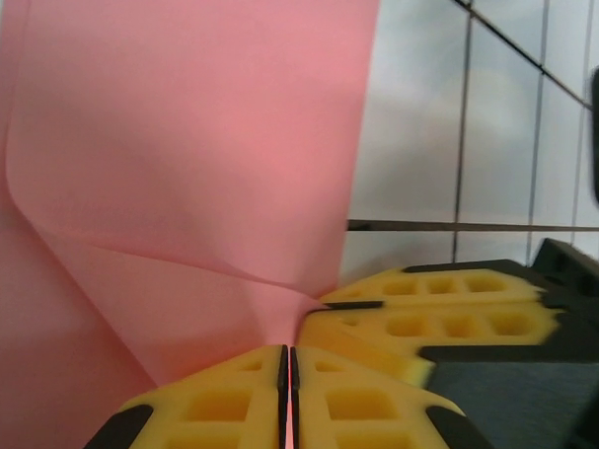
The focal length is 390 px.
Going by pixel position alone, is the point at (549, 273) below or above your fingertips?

Above.

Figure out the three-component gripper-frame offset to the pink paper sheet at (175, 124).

Left 27mm, up 52mm, forward 22mm.

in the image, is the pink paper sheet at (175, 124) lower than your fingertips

No.

